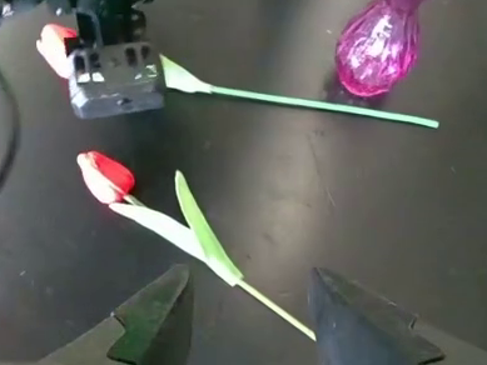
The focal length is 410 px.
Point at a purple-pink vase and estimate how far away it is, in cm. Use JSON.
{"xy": [379, 41], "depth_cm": 29.5}
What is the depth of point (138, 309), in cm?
7.6
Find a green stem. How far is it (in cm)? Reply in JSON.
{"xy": [234, 93], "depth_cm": 34.4}
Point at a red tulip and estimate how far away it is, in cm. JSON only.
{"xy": [109, 179], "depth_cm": 30.6}
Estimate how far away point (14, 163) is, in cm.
33.7
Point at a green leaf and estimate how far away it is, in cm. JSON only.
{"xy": [218, 260], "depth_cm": 30.2}
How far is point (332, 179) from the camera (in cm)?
32.1
